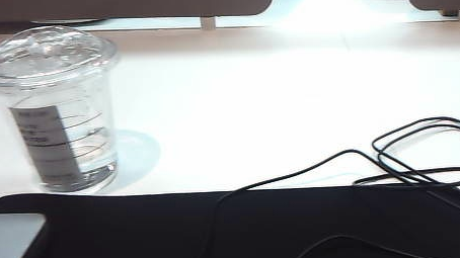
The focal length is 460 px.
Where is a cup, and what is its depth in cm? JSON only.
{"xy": [47, 73], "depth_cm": 30.6}
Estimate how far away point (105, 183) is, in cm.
36.7
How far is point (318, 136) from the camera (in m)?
0.43
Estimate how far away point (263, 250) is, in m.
0.30
